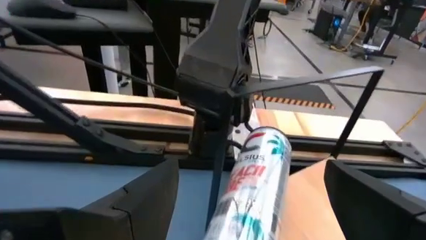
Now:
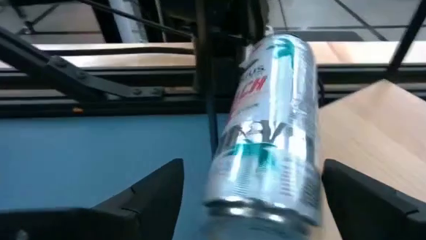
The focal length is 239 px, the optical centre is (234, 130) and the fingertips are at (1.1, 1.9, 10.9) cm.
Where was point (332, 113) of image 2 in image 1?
[295, 182]
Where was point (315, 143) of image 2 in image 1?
[278, 218]
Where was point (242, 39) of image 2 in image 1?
[234, 121]
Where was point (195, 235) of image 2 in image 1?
out of view
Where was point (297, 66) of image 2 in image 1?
[282, 161]
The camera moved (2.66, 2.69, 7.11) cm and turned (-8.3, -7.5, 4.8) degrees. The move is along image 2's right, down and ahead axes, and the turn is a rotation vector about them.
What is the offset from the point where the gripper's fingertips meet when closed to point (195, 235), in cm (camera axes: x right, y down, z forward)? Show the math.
In image 1: out of view, so can't triangulate
Depth by eye ≈ 16.4 cm
Right of the camera = (x - centre x) * depth / focal length = (195 - 234) * 16.4 / 239 = -2.7 cm
Down from the camera = (y - centre y) * depth / focal length = (235 - 130) * 16.4 / 239 = 7.2 cm
From the fingertips = (right, down, depth) - fingertips = (-2.7, 7.2, 16.4) - (1.1, 1.9, 10.9) = (-3.8, 5.3, 5.5) cm
Between the fingers? no
